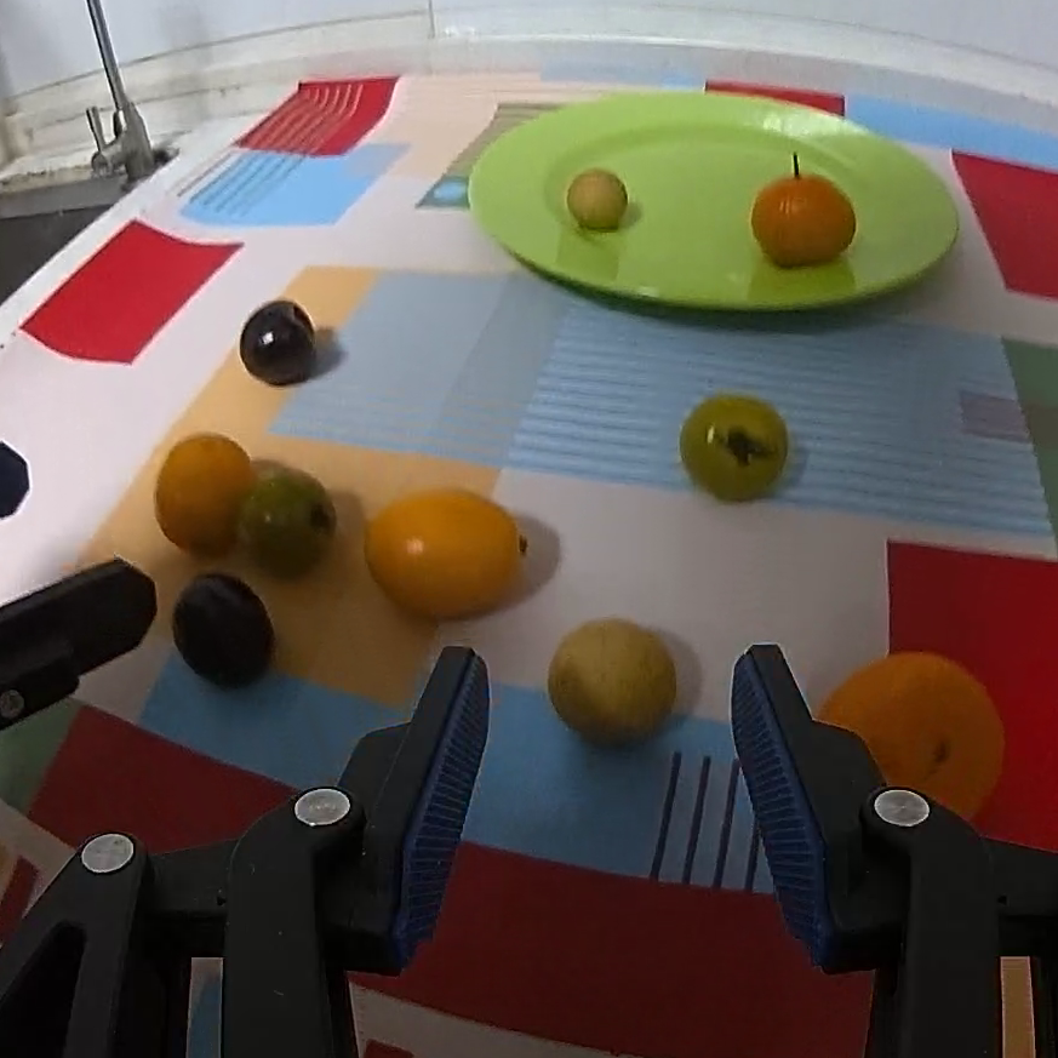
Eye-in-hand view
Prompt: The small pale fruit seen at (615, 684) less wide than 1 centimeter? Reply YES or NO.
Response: NO

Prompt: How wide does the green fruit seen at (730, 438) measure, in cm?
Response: Roughly 2.9 centimeters.

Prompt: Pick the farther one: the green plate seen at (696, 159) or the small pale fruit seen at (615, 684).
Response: Farther: the green plate

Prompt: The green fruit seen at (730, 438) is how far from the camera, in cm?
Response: 19.3 centimeters.

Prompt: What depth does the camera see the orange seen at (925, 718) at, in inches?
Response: The camera is 4.9 inches from the orange seen at (925, 718).

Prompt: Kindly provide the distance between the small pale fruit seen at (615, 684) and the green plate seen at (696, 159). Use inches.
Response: Around 11.4 inches, point to point.

